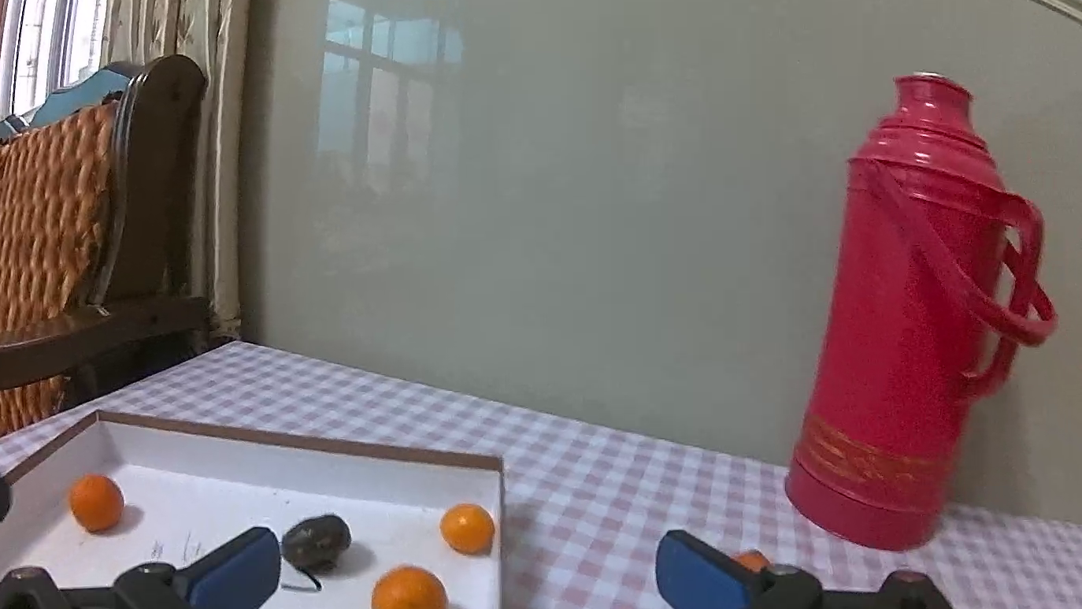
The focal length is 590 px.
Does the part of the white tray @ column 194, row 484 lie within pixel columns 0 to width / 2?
yes

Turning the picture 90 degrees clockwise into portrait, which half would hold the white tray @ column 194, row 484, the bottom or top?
top

